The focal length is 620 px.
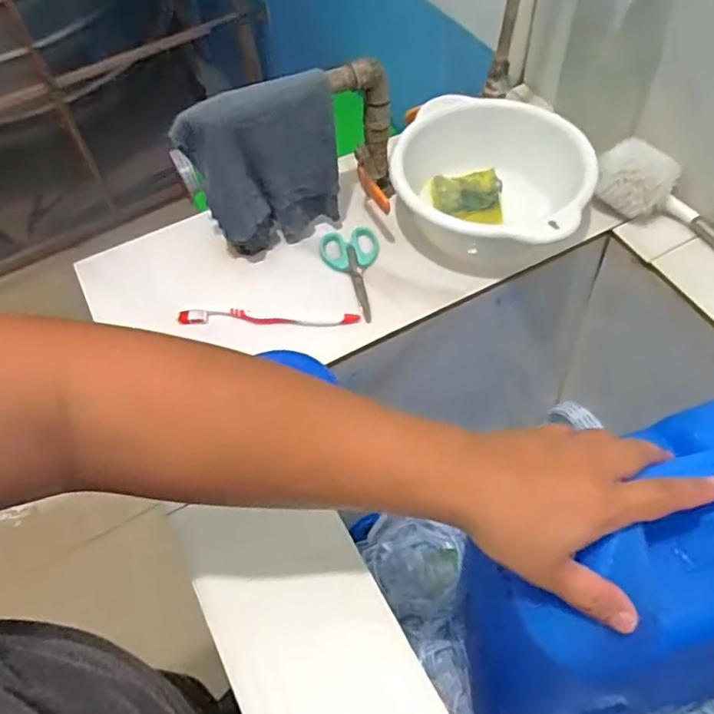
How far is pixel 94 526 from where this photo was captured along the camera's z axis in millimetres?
1415

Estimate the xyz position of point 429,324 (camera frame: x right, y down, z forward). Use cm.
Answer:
(7.5, -3.4, 63.8)

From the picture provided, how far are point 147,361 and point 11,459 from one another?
7.2cm

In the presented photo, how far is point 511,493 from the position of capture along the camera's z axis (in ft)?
1.134

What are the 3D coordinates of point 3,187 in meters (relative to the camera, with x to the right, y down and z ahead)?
(-1.027, -0.492, 1.792)

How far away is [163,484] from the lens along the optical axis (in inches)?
12.20

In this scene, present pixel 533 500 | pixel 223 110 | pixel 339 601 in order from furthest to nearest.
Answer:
pixel 223 110
pixel 339 601
pixel 533 500

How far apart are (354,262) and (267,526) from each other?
295mm

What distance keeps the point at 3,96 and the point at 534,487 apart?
168.6 centimetres

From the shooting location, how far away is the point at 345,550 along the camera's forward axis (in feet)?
1.631

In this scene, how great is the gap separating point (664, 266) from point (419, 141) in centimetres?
29.4

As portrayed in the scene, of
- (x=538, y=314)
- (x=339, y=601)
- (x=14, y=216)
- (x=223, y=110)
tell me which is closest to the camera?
(x=339, y=601)

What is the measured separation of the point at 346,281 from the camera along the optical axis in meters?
0.654

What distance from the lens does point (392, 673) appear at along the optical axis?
0.464 m

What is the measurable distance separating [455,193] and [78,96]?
1418mm

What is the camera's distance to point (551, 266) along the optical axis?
0.677 meters

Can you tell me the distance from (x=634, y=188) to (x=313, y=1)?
3.948 feet

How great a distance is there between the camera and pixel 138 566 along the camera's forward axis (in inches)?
55.79

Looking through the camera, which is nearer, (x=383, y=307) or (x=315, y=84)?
(x=315, y=84)

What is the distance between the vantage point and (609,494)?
365 mm

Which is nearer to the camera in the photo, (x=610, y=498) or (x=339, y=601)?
(x=610, y=498)

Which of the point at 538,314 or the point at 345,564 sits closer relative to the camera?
the point at 345,564

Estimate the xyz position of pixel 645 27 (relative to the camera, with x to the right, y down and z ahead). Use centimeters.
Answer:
(27.5, -31.5, 58.9)
